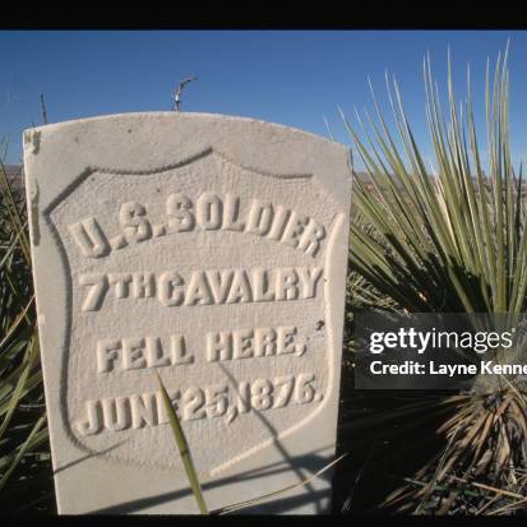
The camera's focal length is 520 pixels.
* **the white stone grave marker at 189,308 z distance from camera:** 473 mm
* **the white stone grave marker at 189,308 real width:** 274 mm
